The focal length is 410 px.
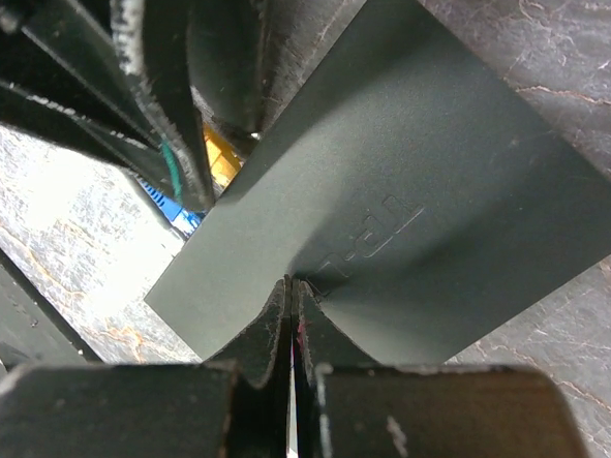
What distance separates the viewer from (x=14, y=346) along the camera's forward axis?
271mm

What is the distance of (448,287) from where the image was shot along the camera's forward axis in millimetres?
132

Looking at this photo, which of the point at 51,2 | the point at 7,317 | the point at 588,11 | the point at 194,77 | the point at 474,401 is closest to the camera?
the point at 474,401

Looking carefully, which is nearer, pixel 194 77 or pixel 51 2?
pixel 51 2

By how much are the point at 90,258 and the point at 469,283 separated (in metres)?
0.197

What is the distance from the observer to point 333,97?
0.125 metres

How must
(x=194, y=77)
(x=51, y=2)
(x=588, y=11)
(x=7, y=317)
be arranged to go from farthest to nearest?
(x=7, y=317) > (x=194, y=77) > (x=588, y=11) > (x=51, y=2)

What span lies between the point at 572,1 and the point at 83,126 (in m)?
0.146

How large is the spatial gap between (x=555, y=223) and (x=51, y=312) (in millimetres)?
274

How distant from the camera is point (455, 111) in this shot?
0.377 feet

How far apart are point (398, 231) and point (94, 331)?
0.203 m

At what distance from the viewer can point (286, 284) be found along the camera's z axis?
0.142 m

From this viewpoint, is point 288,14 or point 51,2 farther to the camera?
point 288,14

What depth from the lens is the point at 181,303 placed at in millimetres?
174

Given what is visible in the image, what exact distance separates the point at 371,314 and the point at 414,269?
0.078ft

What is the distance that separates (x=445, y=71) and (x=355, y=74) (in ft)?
0.083

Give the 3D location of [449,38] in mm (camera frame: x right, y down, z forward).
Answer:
(39, -52, 110)

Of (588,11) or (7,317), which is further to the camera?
(7,317)

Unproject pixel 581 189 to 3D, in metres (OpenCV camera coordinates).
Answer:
(0.075, -0.011, 0.110)

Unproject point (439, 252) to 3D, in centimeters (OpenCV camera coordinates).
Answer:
(4.3, 0.8, 12.9)

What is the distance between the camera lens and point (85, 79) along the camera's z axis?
9.4 centimetres

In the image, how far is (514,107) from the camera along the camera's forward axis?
11.0 centimetres

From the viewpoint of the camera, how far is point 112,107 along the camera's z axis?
100 mm
